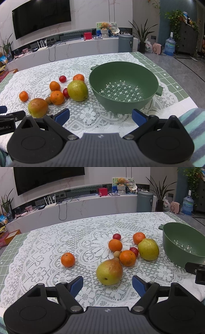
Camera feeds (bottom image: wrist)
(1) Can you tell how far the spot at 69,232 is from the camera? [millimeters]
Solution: 493
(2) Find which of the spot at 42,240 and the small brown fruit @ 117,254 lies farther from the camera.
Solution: spot at 42,240
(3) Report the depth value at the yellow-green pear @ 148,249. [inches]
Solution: 11
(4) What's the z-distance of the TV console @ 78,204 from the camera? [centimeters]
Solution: 147
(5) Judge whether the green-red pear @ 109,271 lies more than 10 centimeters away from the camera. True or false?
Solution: True.
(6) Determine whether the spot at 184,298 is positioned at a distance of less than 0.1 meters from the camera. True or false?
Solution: True.
